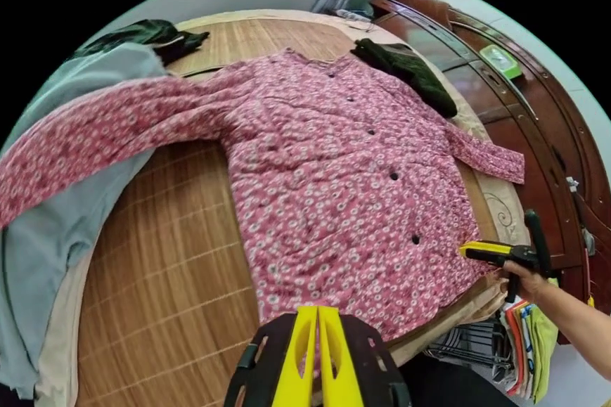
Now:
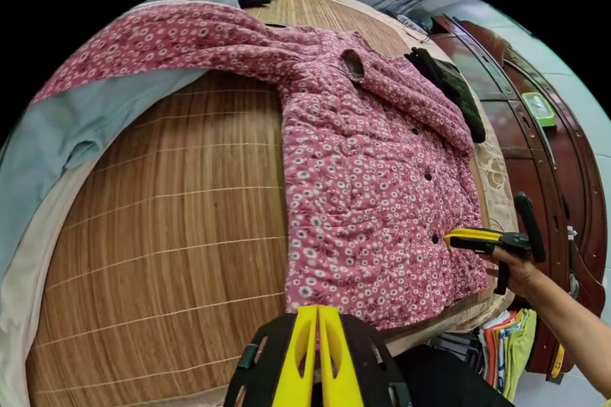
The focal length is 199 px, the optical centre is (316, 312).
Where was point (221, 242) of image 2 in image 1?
[203, 303]
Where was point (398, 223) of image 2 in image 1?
[364, 239]
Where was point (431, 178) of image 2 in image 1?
[397, 177]
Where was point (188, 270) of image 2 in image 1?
[183, 331]
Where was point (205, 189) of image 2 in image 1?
[181, 260]
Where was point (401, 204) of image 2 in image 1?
[365, 218]
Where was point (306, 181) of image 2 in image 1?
[258, 232]
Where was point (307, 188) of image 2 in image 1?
[260, 239]
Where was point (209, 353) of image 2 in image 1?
[212, 394]
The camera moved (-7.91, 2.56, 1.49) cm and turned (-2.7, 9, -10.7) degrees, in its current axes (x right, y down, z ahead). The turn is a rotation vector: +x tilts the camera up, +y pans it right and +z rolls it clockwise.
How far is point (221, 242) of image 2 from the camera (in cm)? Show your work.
Match in image 1: (203, 303)
Lens distortion: too large to triangulate
Estimated depth ≈ 21.0 cm
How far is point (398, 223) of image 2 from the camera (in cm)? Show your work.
Match in image 1: (364, 239)
Lens distortion: too large to triangulate
Estimated depth ≈ 28.2 cm
